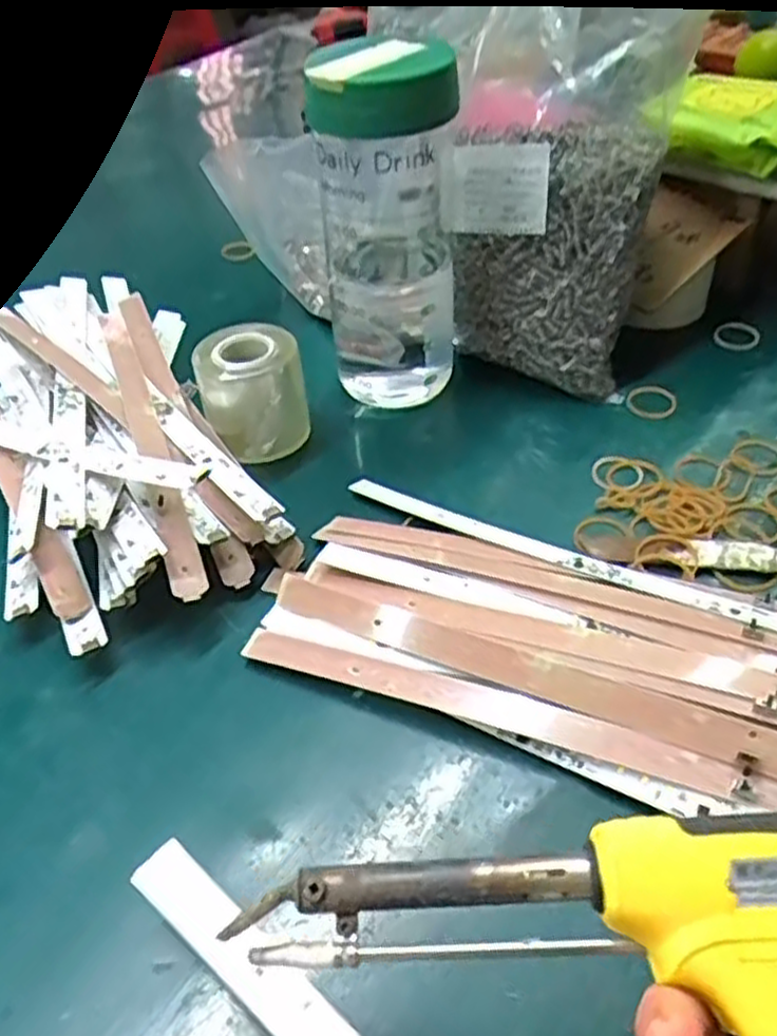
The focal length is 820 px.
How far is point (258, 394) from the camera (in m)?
0.474
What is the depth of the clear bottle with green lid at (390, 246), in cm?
50.0
